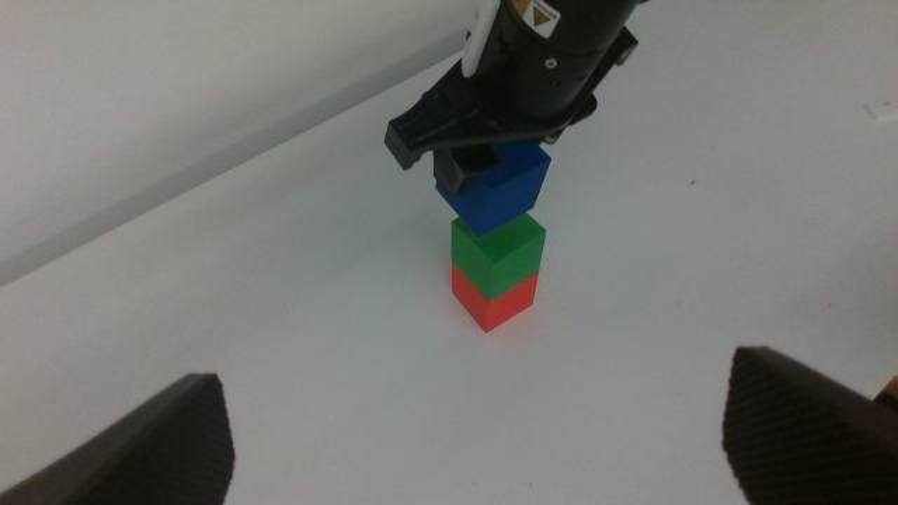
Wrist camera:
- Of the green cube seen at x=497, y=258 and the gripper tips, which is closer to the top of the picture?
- The green cube seen at x=497, y=258 is nearer the top of the picture than the gripper tips.
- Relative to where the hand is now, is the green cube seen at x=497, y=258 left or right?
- For the green cube seen at x=497, y=258, it's right.
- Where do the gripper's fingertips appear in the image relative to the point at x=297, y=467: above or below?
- In the image, the gripper's fingertips are above the point at x=297, y=467.
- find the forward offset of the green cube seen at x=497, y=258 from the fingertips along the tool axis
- 0.31 m or so.
